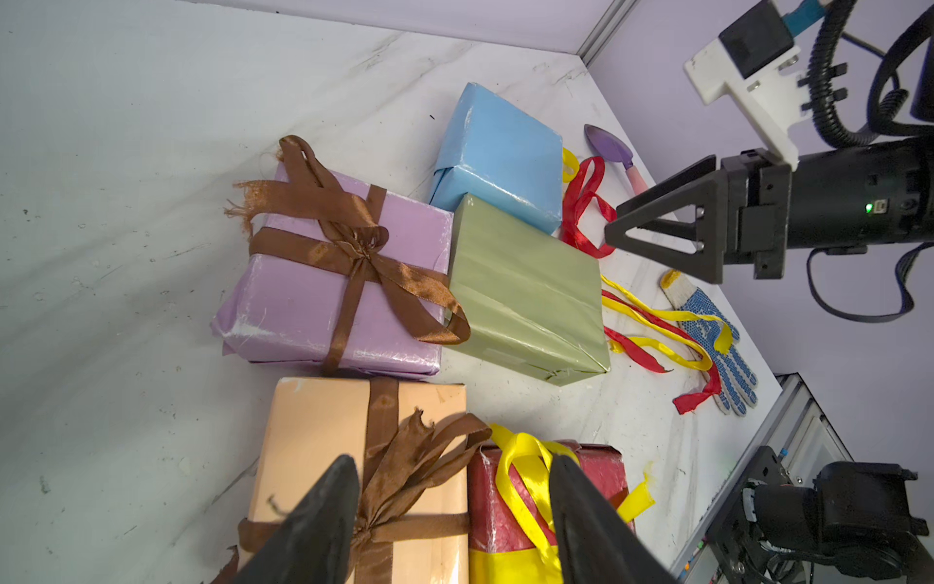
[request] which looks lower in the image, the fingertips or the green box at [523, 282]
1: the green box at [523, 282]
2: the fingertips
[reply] 2
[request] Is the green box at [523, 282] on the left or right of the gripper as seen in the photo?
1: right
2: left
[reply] 1
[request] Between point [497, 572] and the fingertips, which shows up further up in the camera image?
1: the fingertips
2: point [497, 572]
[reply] 1
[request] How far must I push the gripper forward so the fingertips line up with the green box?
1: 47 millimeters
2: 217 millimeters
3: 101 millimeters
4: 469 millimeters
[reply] 2
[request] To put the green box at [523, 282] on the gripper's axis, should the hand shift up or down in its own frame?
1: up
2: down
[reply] 2
